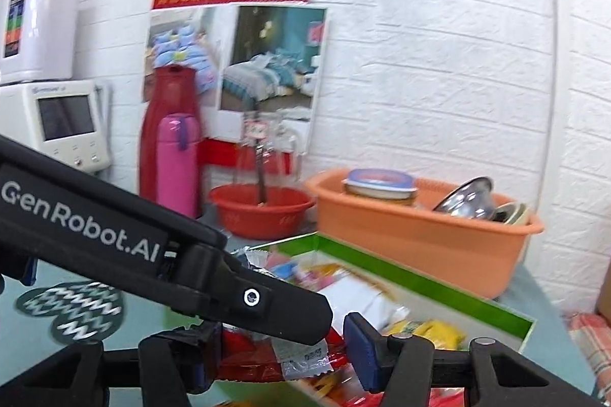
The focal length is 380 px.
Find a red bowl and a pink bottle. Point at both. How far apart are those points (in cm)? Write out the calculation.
Red bowl: at (274, 219), depth: about 58.4 cm
Pink bottle: at (178, 130), depth: about 53.0 cm
Difference across the image: about 19.2 cm
Depth difference = 58.4 - 53.0 = 5.4 cm
Distance = sqrt(difference across the image^2 + depth difference^2) = sqrt(19.2^2 + 5.4^2) = 19.9 cm
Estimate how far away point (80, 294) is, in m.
0.387
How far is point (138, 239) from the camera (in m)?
0.079
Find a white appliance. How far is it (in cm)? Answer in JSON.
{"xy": [32, 11], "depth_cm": 56.6}
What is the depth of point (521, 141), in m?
0.562
